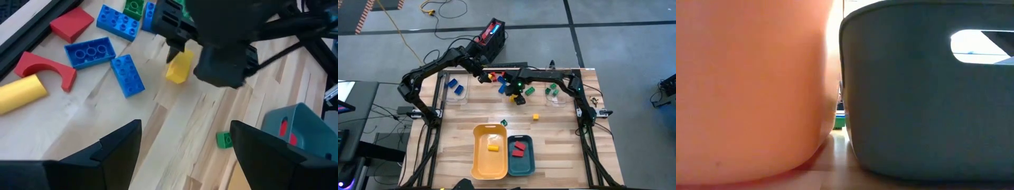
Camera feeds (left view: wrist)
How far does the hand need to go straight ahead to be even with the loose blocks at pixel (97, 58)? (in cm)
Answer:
That'd be 17.0cm.
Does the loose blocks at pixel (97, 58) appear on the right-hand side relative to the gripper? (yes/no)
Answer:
no
